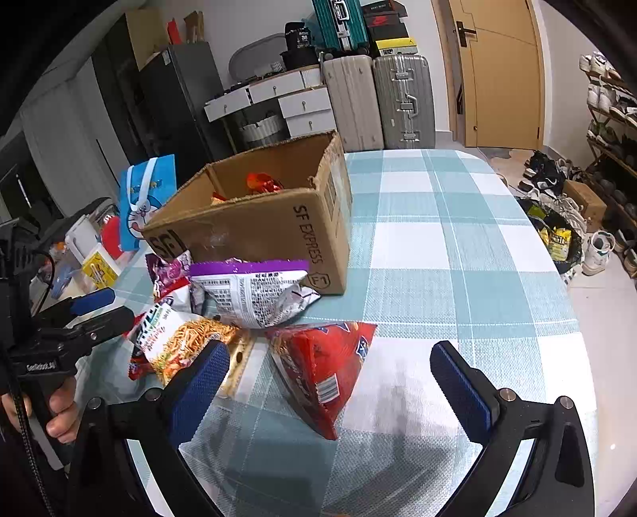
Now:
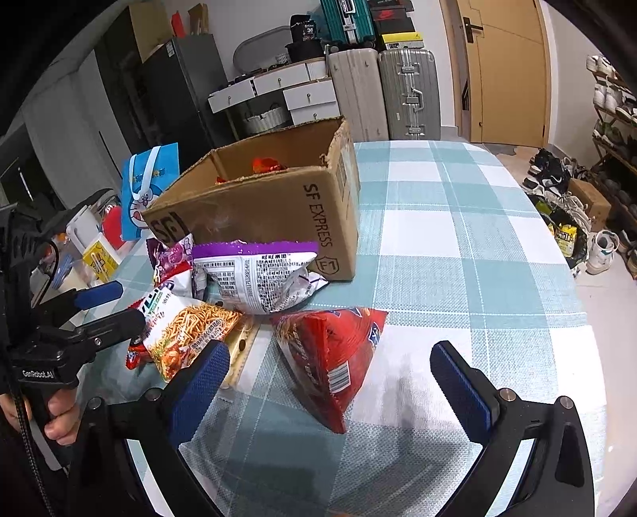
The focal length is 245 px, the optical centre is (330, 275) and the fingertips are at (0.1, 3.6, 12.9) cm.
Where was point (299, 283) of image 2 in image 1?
[292, 298]
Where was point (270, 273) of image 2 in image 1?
[264, 290]
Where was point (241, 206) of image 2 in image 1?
[235, 226]
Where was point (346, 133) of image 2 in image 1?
[336, 149]
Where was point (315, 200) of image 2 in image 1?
[304, 221]
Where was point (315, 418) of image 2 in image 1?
[309, 426]
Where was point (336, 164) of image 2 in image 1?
[325, 185]
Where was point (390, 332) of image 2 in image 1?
[379, 344]
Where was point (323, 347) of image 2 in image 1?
[310, 363]
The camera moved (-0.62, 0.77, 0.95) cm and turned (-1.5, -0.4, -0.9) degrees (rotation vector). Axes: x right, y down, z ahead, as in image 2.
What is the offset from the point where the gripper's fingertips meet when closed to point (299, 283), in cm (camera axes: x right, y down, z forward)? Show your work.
In image 1: (292, 298)
Lens distortion: small
With the camera's turn undone = (292, 298) rotated by (1.5, 0.4, 0.9) degrees = (294, 291)
Parallax in y = 291 - 283 = 8 px, too small to triangulate
Depth ~ 19.2 cm
Right of the camera = (x - centre x) * depth / focal length = (299 - 330) * 19.2 / 245 = -2.4 cm
Down from the camera = (y - centre y) * depth / focal length = (283 - 275) * 19.2 / 245 = 0.6 cm
Offset = (right, down, depth) - fingertips = (-2.4, 0.6, 19.2) - (0.1, 3.6, 12.9) = (-2.5, -3.0, 6.3) cm
Between the fingers? no
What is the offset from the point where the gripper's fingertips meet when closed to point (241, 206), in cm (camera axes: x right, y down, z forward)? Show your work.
In image 1: (235, 226)
Lens distortion: too large to triangulate
Depth ~ 18.2 cm
Right of the camera ~ -7.1 cm
Down from the camera ~ -5.5 cm
Offset = (right, down, depth) - fingertips = (-7.1, -5.5, 18.2) - (0.1, 3.6, 12.9) = (-7.2, -9.1, 5.3) cm
Between the fingers? no
